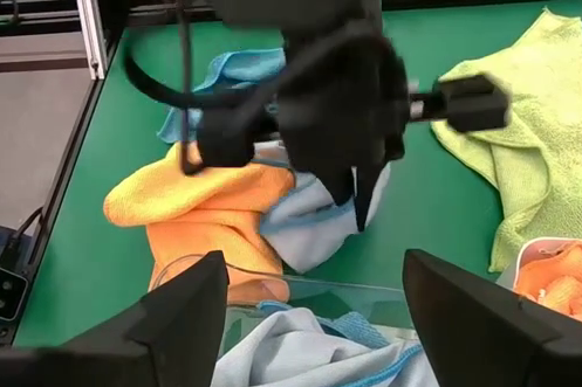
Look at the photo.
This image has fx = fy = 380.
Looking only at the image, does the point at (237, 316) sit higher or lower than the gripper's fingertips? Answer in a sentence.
In the image, the point at (237, 316) appears lower than the gripper's fingertips.

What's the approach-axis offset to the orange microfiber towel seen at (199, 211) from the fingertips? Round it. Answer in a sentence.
The approach depth from the fingertips to the orange microfiber towel seen at (199, 211) is about 9 in.

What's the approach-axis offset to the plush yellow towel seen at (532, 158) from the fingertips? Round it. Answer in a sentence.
The approach depth from the fingertips to the plush yellow towel seen at (532, 158) is about 11 in.

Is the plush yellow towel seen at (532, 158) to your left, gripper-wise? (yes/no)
No.

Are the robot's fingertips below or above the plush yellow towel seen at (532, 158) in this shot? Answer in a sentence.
The robot's fingertips appear below the plush yellow towel seen at (532, 158) in the shot.

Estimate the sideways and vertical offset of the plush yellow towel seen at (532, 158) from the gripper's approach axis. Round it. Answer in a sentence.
It's 9 in to the right and 1 in down in the gripper's frame.

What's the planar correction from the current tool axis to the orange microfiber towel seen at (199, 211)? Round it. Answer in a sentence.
Move the gripper 3 in to the left and 3 in down.

